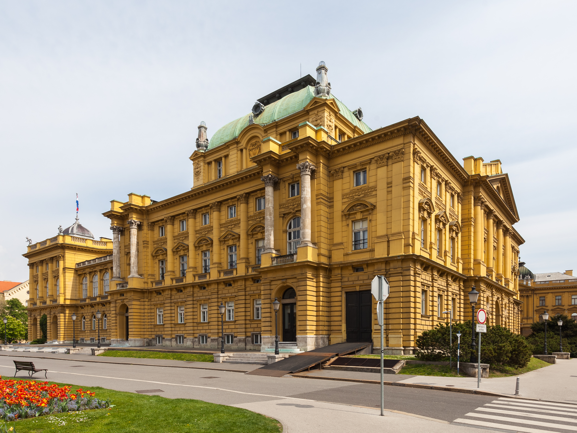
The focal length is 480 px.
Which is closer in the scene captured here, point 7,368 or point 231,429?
point 231,429

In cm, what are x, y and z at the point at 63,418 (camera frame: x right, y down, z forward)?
(-524, 470, 1105)

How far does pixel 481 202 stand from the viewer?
44134 millimetres

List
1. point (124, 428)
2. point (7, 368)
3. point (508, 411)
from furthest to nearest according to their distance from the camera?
point (7, 368) > point (508, 411) > point (124, 428)

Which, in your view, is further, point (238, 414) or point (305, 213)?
point (305, 213)

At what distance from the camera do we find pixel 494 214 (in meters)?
49.1

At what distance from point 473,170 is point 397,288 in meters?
18.6

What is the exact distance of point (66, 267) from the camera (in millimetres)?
70086

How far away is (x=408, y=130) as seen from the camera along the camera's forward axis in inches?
1267

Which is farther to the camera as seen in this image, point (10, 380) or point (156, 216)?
point (156, 216)

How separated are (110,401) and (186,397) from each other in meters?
3.12

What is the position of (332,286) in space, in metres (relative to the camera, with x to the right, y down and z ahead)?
(3.21, 5.09, 34.79)

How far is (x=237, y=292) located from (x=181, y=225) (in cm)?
1169

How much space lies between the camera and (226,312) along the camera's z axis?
4338 cm

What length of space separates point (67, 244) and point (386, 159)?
54.6 m

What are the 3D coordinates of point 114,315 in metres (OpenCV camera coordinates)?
(-19.27, 10.97, 52.61)

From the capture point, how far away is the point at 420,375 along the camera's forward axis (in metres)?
22.7

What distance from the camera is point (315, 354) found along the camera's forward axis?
93.9ft

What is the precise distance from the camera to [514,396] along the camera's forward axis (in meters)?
17.0

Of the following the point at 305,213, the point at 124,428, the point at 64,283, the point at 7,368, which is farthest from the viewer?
the point at 64,283

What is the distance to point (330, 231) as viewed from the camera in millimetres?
35756

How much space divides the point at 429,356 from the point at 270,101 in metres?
32.9

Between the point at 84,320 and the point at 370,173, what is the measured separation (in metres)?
51.0
